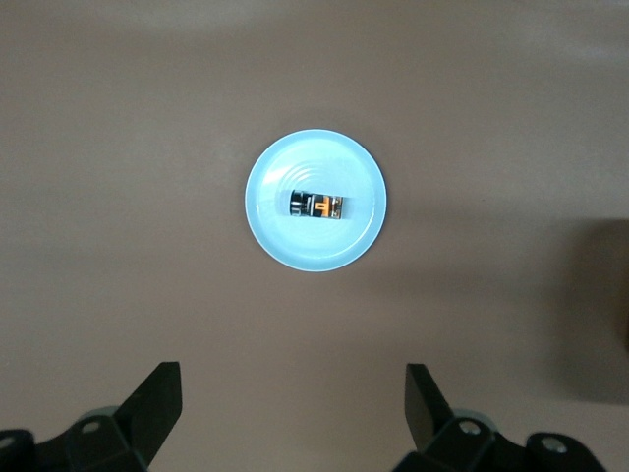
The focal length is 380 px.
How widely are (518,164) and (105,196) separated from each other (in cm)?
56.6

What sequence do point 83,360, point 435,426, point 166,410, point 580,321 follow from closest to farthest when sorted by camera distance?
point 435,426 < point 166,410 < point 580,321 < point 83,360

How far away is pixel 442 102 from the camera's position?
491 mm

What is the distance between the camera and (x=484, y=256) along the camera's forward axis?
1.686 ft

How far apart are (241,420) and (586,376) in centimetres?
49.7

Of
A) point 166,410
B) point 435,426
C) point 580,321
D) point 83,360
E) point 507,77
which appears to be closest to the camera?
point 435,426

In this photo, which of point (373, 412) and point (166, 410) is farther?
point (373, 412)

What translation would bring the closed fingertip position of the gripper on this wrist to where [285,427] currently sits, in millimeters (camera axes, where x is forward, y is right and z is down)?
(402, -38, 217)

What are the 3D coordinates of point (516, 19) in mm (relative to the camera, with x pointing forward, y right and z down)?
(472, 249, -276)

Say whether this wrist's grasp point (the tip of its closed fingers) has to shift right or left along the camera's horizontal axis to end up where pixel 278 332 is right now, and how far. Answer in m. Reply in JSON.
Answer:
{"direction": "left", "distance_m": 0.046}

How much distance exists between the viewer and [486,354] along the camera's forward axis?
53.1cm

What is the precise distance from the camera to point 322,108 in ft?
1.65

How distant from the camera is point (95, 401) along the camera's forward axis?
1.908ft

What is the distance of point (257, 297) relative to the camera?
54.3cm

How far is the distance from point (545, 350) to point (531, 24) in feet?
1.41

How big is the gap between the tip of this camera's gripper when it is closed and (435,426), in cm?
6.8

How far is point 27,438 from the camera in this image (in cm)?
9.9

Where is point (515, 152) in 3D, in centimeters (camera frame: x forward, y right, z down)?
(49.3, 25.8, -11.4)

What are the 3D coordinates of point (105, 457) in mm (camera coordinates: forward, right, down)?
(86, -48, 50)

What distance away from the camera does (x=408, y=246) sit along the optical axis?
519mm

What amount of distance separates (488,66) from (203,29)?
37.3 centimetres

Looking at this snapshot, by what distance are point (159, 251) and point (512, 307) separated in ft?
1.64

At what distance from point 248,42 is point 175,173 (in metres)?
0.20

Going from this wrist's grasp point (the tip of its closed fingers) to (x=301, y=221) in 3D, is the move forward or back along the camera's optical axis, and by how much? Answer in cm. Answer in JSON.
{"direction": "forward", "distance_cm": 35.3}

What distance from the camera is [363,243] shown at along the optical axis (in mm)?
507

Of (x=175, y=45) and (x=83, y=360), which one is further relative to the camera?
(x=83, y=360)
